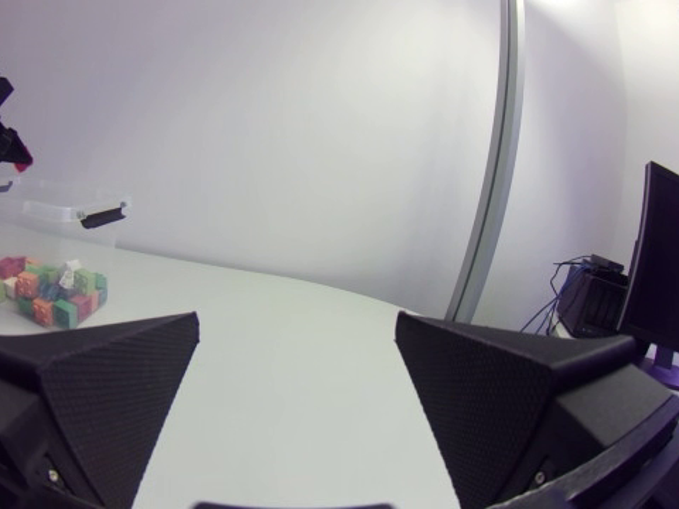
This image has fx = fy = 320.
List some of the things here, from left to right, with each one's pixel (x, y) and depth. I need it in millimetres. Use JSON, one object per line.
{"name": "colorful toy block", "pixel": [27, 283], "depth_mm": 312}
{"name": "colorful toy block", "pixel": [43, 308], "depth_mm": 323}
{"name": "colorful toy block", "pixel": [65, 313], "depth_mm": 334}
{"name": "colorful toy block", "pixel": [82, 303], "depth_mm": 373}
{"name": "colorful toy block", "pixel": [85, 283], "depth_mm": 372}

